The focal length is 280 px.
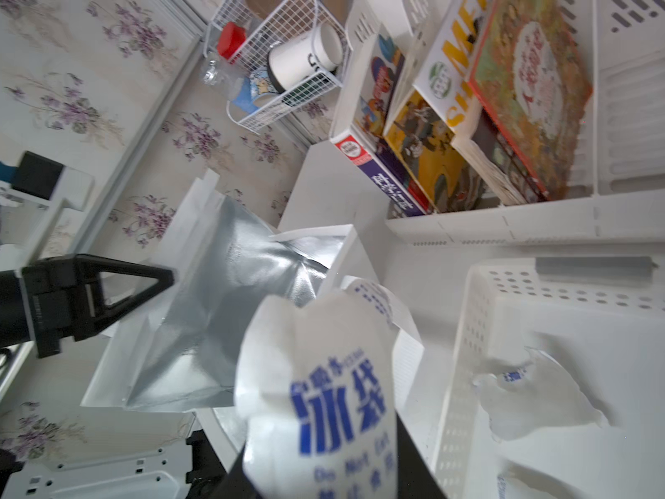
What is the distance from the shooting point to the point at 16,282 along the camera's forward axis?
0.20m

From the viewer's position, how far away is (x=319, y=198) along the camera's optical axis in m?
0.74

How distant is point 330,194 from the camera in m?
0.72

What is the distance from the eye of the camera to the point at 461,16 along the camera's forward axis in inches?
10.55

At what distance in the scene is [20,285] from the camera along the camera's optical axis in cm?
20.3

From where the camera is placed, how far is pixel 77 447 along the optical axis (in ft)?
1.88

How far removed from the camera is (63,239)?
21.36 inches

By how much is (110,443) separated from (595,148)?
38.94 inches

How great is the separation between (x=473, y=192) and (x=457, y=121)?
17.8 centimetres

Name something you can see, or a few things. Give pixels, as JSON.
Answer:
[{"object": "ice pack", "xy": [311, 380]}]

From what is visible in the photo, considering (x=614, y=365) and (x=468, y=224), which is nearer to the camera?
(x=614, y=365)

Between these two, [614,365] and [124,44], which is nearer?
[614,365]

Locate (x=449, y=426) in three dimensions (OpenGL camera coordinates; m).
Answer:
(0.122, -0.172, -0.297)

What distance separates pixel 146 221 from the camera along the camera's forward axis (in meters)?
0.64

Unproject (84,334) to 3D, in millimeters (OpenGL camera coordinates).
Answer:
(-206, -66, -226)

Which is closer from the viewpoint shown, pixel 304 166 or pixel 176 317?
pixel 176 317

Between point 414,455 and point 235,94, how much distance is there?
66.9 centimetres

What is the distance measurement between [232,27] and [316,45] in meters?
0.25
